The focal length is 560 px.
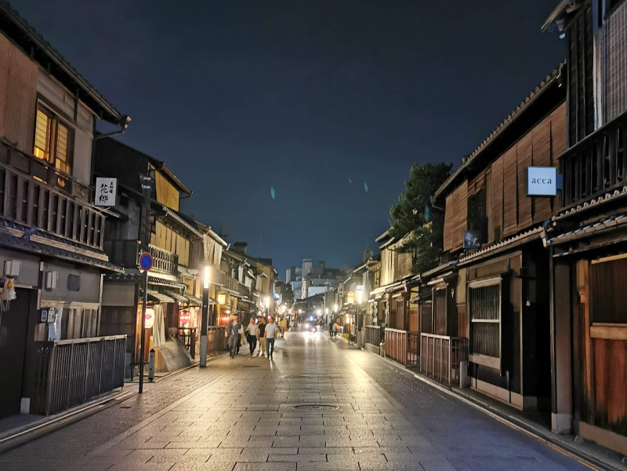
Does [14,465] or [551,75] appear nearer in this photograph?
[14,465]

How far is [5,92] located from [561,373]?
13.6 m

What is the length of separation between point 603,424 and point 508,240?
5.50 metres

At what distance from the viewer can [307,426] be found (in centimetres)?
1191

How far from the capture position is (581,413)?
1085 centimetres

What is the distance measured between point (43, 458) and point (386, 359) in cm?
2468

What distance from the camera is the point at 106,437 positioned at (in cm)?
1066

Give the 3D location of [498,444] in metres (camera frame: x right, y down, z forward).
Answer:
(3.41, 3.85, 10.36)

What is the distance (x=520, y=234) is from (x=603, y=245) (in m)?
3.97

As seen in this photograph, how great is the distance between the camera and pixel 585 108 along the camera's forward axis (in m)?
11.7

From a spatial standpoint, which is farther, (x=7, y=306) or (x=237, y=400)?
(x=237, y=400)

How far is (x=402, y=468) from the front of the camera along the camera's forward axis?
8.53 metres

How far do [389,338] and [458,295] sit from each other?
12.5 metres

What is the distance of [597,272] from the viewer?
10664mm

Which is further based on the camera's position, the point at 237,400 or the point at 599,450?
the point at 237,400

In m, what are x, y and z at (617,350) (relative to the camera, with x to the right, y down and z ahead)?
(5.31, 2.01, 9.82)

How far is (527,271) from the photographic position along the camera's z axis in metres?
14.4

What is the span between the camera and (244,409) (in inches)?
553

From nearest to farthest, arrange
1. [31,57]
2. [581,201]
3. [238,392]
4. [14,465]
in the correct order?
1. [14,465]
2. [581,201]
3. [31,57]
4. [238,392]

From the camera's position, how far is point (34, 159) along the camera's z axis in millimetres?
14273

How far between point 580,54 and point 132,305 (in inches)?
723

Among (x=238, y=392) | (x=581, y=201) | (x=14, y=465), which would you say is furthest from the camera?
(x=238, y=392)

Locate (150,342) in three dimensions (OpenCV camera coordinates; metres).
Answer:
(-7.09, 4.64, 24.34)
